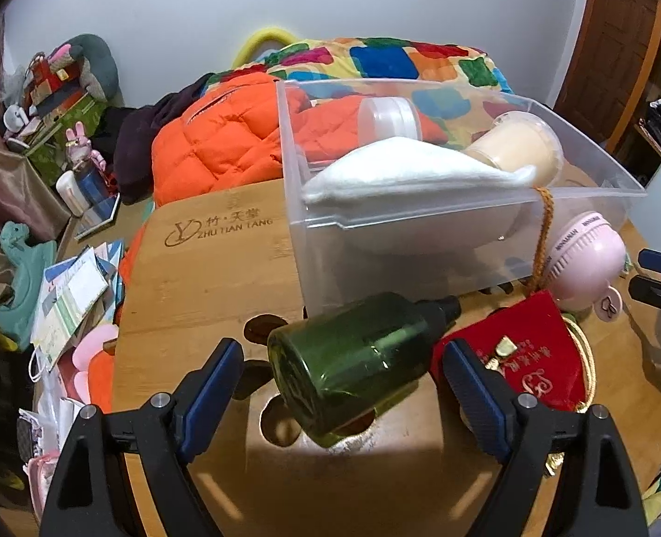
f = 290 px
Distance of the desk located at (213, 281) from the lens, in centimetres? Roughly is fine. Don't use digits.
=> Sixteen centimetres
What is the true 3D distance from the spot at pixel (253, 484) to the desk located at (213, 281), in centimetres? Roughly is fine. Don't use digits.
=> Twelve centimetres
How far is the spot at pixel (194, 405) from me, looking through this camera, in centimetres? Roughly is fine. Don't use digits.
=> Seven centimetres
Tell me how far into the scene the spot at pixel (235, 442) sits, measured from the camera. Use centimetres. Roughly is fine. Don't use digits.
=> Eleven centimetres
